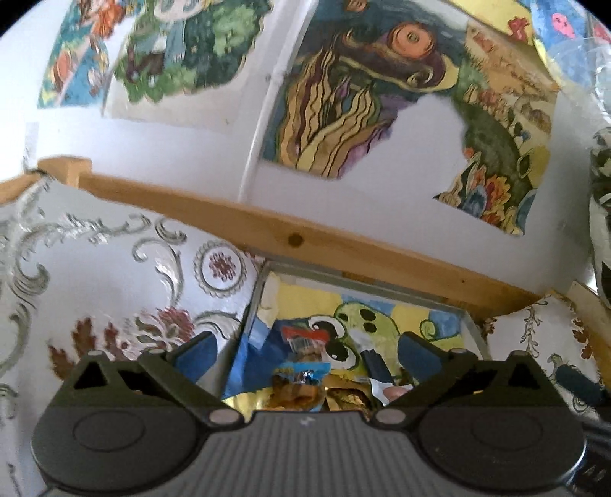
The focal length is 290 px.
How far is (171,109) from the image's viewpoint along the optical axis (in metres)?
0.365

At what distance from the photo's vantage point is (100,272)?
0.213 m

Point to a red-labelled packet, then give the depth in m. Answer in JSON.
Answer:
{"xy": [306, 338], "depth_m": 0.330}

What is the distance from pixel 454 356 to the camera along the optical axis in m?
0.092

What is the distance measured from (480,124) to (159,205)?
1.767 ft

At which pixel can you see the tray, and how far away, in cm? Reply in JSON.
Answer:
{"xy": [263, 294], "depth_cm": 36.8}

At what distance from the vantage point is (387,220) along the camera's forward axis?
452mm

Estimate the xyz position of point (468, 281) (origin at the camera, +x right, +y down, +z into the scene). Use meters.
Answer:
(0.271, 0.027, 0.423)

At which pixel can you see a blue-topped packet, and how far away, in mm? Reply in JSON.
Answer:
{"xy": [302, 377], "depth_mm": 259}

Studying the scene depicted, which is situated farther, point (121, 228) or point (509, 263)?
point (509, 263)

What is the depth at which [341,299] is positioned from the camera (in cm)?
41.6

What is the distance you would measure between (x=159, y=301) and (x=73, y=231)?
0.396 ft

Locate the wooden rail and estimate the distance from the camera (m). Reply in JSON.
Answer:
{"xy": [343, 244], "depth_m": 0.397}

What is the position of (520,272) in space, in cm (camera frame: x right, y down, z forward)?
(47.0, 1.7, 49.7)

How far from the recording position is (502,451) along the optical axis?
3.8 centimetres

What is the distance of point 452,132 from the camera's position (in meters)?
0.392

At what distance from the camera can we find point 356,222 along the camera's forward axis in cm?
45.2

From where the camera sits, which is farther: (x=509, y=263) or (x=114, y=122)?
(x=509, y=263)

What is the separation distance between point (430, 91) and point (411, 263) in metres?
0.287

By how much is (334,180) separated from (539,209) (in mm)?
449

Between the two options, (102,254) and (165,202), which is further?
(165,202)
